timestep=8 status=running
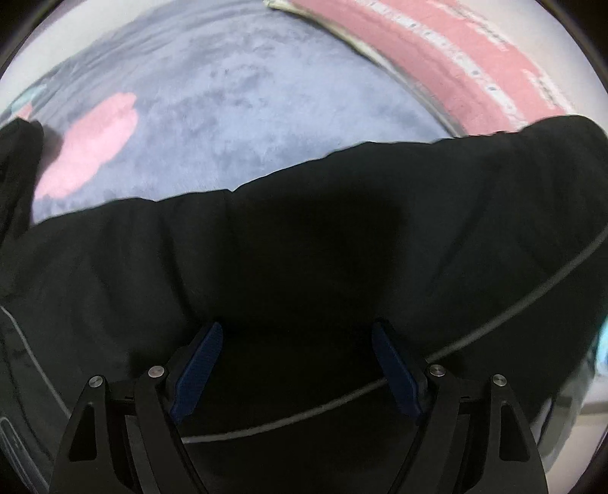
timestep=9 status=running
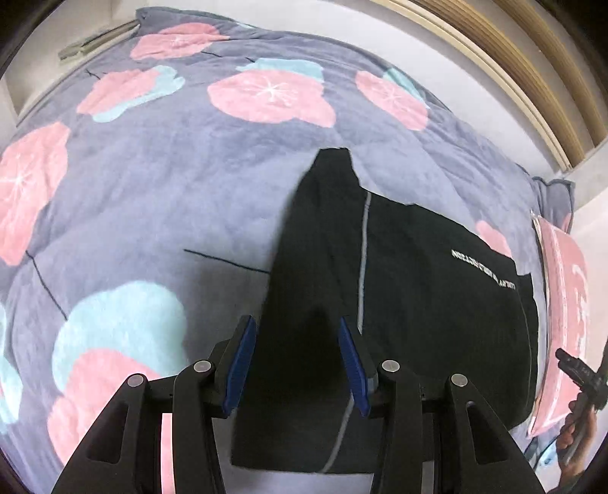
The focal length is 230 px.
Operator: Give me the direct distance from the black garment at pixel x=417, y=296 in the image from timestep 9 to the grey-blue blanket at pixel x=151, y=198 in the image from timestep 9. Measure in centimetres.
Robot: 30.9 cm
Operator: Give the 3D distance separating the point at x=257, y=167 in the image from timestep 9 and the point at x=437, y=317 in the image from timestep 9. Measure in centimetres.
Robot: 27.2 cm
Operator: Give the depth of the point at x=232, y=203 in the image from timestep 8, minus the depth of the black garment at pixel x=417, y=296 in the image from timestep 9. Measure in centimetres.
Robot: -8.5 cm
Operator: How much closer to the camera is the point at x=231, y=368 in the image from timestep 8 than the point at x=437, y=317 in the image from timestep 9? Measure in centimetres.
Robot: 9.1 cm
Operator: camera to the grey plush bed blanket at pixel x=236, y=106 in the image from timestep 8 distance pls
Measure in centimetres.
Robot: 17.2 cm
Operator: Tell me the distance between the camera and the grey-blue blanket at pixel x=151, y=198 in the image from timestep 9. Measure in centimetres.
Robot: 22.9 cm
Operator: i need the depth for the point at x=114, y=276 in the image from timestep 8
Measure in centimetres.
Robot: 10.2 cm
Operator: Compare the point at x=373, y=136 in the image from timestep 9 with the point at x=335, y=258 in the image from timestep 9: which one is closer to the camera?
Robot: The point at x=335, y=258 in the image from timestep 9
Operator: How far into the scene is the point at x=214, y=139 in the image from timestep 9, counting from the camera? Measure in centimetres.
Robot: 27.8 cm
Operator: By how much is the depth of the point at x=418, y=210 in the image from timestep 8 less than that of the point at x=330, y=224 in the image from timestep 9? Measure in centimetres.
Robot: 11.8 cm
